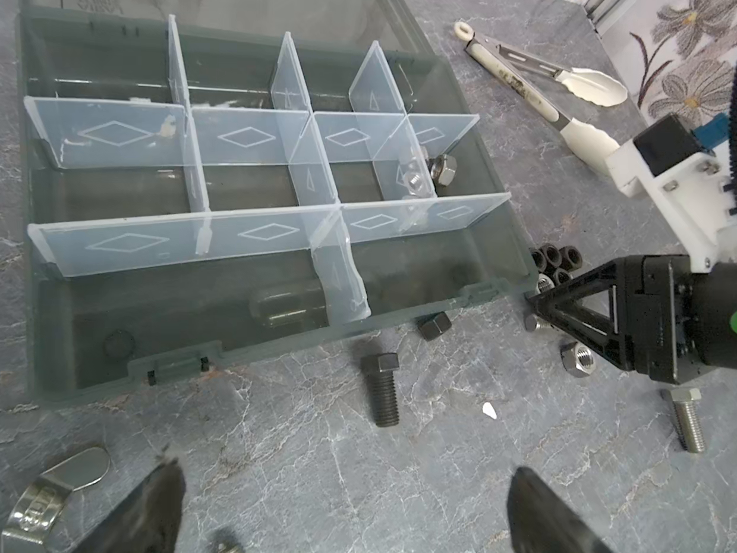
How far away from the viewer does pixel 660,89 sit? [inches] 24.8 inches.
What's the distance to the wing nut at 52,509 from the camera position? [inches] 6.5 inches.
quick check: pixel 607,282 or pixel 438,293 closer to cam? Pixel 607,282.
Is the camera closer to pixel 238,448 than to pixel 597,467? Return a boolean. True
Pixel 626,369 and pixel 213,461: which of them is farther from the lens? Pixel 626,369.
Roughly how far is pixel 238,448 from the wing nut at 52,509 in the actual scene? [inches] 3.2 inches.
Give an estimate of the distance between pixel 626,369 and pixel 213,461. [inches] 9.6 inches.
